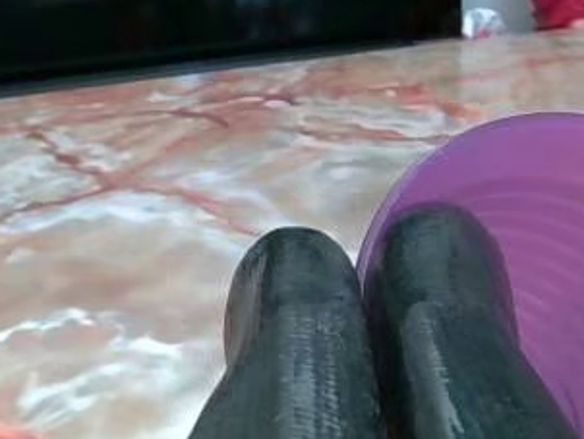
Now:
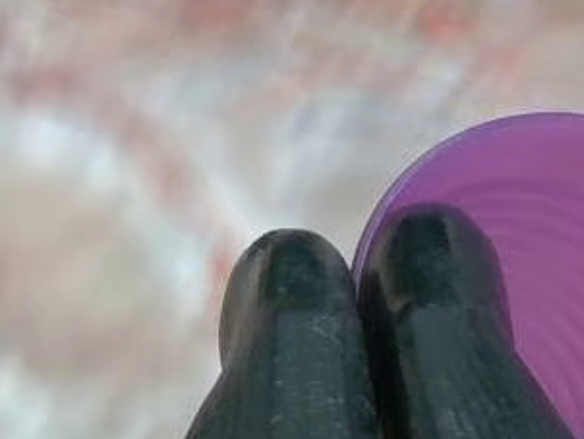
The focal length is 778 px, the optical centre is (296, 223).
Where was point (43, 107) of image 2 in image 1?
[122, 195]
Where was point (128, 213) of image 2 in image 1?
[206, 240]
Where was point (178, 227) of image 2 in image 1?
[246, 240]
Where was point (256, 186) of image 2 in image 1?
[297, 209]
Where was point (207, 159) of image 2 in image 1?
[256, 201]
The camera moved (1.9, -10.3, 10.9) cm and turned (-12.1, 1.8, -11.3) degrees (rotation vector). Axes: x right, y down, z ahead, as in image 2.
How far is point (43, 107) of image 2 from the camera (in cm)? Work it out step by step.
In image 1: (122, 195)
Lens distortion: small
Corrected for the turn = (122, 195) rotated by (12.1, -1.8, 11.3) degrees = (115, -11)
Parallax in y = -11 - 107 = -118 px
Pixels from centre = -11 - 223 = -234 px
Depth = (focal length · move down - pixels from centre · move ahead) / parallax = (778 · (-10.3) - (-234) · 10.9) / (-118) = (-8013.4 - (-2550.6)) / (-118) = -5462.8 / (-118) = 46.3 cm
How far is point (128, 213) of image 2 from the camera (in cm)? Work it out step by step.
In image 1: (206, 240)
Lens distortion: small
Corrected for the turn = (206, 240) rotated by (12.1, -1.8, 11.3) degrees = (194, 54)
Parallax in y = 54 - 213 = -159 px
Pixels from centre = 54 - 223 = -169 px
Depth = (focal length · move down - pixels from centre · move ahead) / parallax = (778 · (-10.3) - (-169) · 10.9) / (-159) = (-8013.4 - (-1842.1)) / (-159) = -6171.3 / (-159) = 38.8 cm
